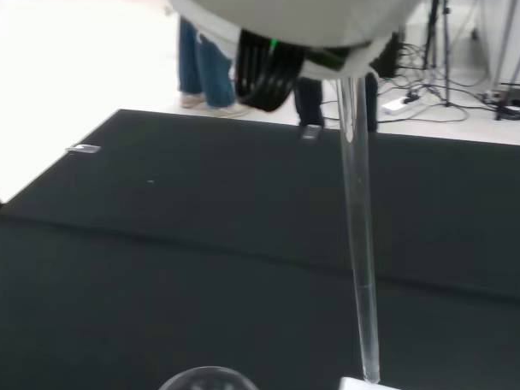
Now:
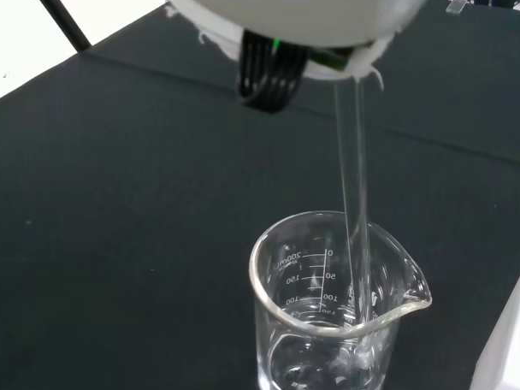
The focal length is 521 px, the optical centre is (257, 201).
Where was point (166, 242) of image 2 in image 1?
out of view
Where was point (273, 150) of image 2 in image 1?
[170, 288]
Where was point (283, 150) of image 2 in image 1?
[178, 288]
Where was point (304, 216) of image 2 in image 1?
[183, 374]
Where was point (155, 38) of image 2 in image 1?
[60, 191]
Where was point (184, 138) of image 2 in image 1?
[93, 289]
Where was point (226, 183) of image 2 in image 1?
[132, 326]
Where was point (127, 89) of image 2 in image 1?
[39, 246]
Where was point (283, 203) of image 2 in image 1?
[181, 338]
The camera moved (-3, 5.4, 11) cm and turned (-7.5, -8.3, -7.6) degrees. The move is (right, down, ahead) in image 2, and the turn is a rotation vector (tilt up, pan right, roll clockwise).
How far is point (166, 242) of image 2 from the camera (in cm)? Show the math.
In image 1: out of view, so can't triangulate
Estimated depth ≈ 36.2 cm
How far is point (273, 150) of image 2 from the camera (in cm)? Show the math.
In image 1: (170, 288)
Lens distortion: small
Corrected for the turn = (170, 288) rotated by (7.5, 8.3, 7.6) degrees = (241, 211)
Parallax in y = 211 − 150 = 61 px
Pixels from centre = 211 − 201 = 10 px
Depth = (focal length × move down − pixels from centre × move ahead) / parallax = (521 × 5.4 − 10 × 11) / 61 = (2813.4 − 110) / 61 = 2703.4 / 61 = 44.3 cm
